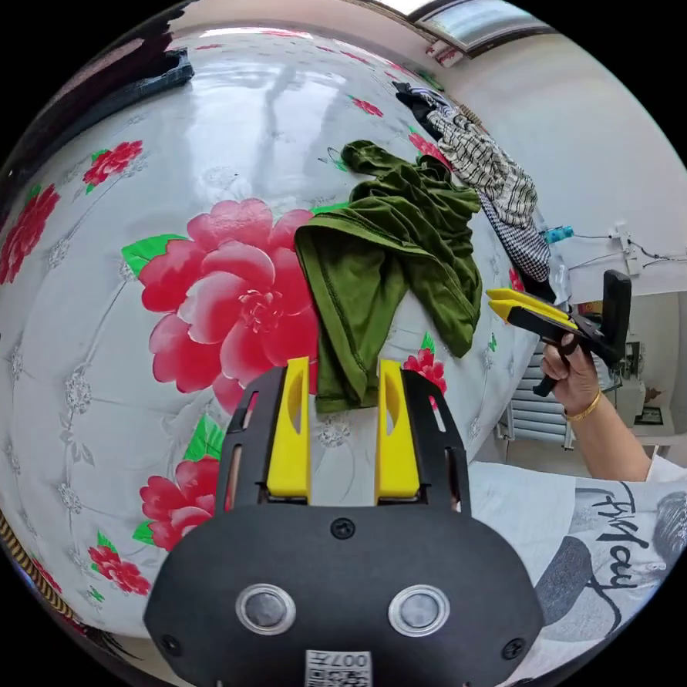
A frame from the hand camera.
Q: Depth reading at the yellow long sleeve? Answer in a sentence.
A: I can't tell, because I don't see any yellow long sleeve.
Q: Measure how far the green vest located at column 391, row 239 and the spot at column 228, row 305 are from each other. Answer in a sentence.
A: It comes to 179 mm.
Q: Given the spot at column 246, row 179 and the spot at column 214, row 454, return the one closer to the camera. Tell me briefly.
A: The spot at column 214, row 454.
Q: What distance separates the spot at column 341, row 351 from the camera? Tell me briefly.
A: 191 mm or so.
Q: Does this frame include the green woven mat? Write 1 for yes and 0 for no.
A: 0
